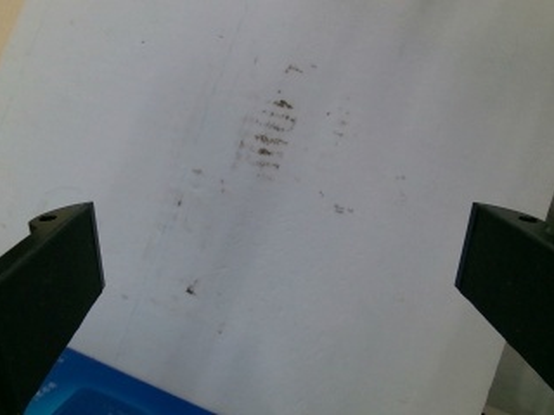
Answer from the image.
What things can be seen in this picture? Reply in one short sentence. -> A pale surface with dark smudges, a blue object at the bottom left, and two black gripper fingers.
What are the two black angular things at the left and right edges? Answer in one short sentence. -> They are the fingers of the gripper.
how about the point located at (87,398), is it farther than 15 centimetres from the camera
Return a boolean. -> true
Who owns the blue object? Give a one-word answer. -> Unknown
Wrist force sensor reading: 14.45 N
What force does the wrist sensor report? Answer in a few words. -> 14.45 N
